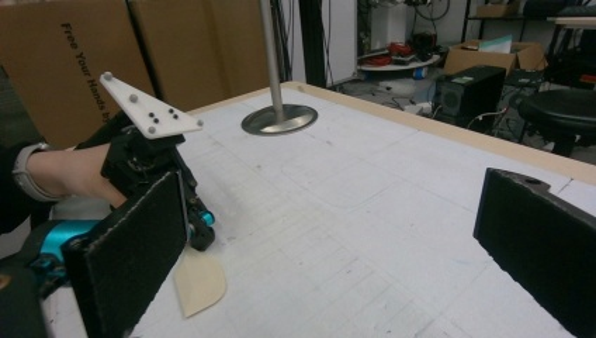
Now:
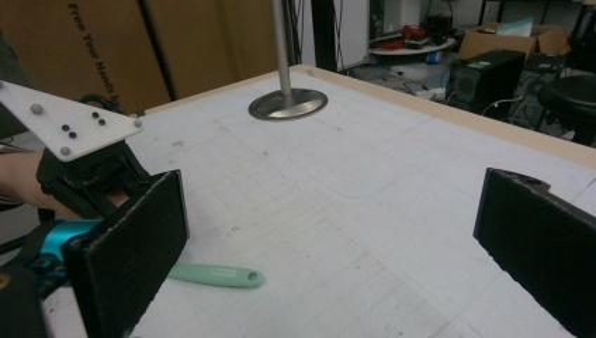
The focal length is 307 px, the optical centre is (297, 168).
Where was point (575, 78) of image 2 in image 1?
[553, 92]
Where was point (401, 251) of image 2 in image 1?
[388, 255]
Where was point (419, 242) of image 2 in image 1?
[405, 247]
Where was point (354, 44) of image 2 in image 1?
[343, 60]
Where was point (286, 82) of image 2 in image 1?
[277, 98]
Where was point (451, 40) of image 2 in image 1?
[436, 56]
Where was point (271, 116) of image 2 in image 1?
[264, 131]
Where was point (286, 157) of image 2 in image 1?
[278, 169]
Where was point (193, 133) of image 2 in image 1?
[187, 148]
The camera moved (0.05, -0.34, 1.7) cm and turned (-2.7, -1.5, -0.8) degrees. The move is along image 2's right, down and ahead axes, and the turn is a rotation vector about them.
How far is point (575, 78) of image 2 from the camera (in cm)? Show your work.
In image 1: (553, 92)
Lens distortion: small
Without the rotation = (553, 92) rotated by (2.7, 1.5, 0.8) degrees = (572, 78)
Disparity in x = 572 − 575 = -3 px, too small to triangulate
Estimated depth ≈ 103.3 cm
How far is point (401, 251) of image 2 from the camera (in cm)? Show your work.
In image 1: (388, 255)
Lens distortion: small
Without the rotation = (388, 255) rotated by (2.7, 1.5, 0.8) degrees = (395, 242)
Disparity in y = 242 − 251 = -9 px, too small to triangulate
Estimated depth ≈ 25.9 cm
